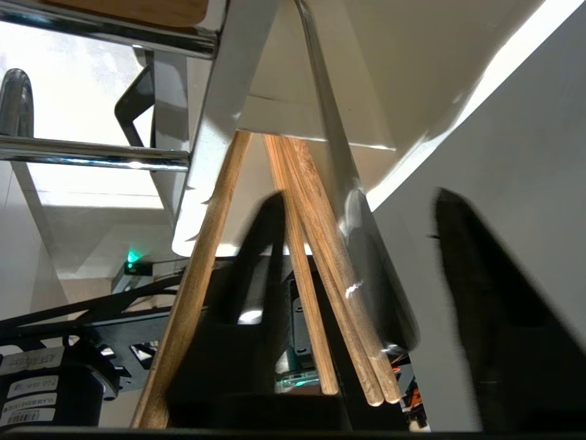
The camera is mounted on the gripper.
distance from camera to the point at <130, 359>?
=> ~0.427 m
Going by depth from the camera, is the point at <163, 260> the nearer one relative to the point at <86, 382>? True or false?
=> False
From where this photo was taken, how far away is the point at <13, 378>?
=> ~0.375 m
Depth reading at the point at <99, 365>?
=> ~0.409 m
What's the distance from my viewpoint to the point at <112, 333>?
=> ~0.390 m
The point at <112, 333> to the point at <130, 359>, how far?
=> ~0.053 m
